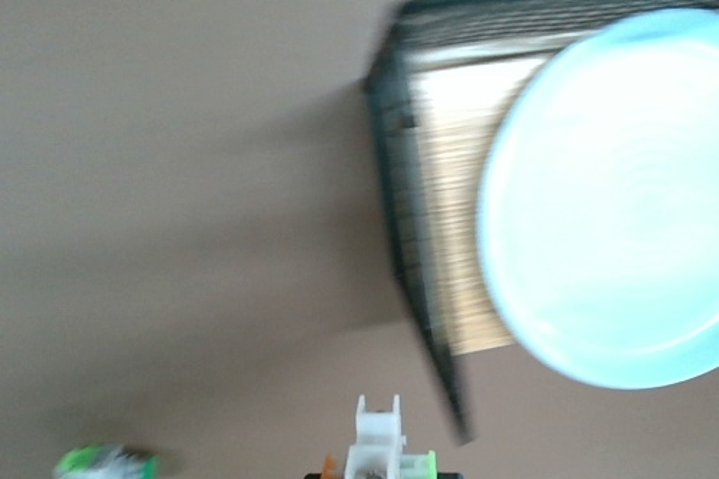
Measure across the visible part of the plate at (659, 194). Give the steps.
True size ≈ 18.9 cm
Edges: (611, 385), (704, 10)
Size in the image = sqrt((704 - 611)^2 + (385 - 10)^2) = 386 px
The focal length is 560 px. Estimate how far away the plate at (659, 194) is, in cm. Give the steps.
Depth = focal length * true size / size in the image = 560 * 18.9 / 386 = 27.4 cm
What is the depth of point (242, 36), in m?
0.383
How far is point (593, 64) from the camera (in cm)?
26.1
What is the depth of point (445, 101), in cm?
26.1
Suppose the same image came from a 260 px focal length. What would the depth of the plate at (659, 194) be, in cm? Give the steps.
Depth = focal length * true size / size in the image = 260 * 18.9 / 386 = 12.7 cm
